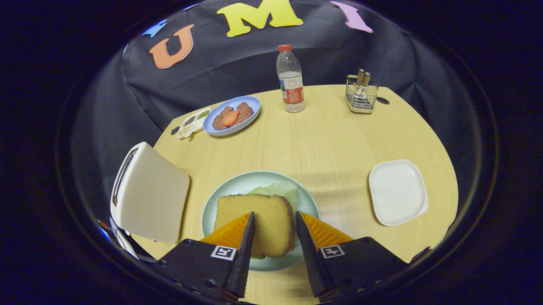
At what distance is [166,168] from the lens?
21.1 centimetres

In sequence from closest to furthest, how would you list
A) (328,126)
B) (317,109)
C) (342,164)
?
(342,164) → (328,126) → (317,109)

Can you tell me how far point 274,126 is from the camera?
14.63 inches

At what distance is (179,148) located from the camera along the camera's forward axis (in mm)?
403

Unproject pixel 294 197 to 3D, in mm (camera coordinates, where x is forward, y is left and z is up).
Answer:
(205, -29, -76)

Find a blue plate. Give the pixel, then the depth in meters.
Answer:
(231, 115), 0.400 meters

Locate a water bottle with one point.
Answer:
[289, 80]

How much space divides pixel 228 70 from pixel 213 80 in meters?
0.098

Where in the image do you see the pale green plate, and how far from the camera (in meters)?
(225,190), 0.244 meters

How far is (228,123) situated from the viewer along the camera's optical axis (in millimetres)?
384

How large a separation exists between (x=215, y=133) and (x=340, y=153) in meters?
0.334

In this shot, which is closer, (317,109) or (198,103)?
(317,109)

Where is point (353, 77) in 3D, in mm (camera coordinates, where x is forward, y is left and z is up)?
(301, -241, 275)

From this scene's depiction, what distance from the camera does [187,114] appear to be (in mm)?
584

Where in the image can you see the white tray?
(396, 190)

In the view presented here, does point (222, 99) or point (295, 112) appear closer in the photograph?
point (295, 112)

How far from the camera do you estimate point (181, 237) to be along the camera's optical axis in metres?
0.185

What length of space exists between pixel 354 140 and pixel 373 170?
0.102 metres

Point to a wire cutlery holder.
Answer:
[360, 95]

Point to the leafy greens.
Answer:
[280,189]

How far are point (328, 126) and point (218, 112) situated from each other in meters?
0.387

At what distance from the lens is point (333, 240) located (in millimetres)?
76

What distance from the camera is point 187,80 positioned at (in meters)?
0.510
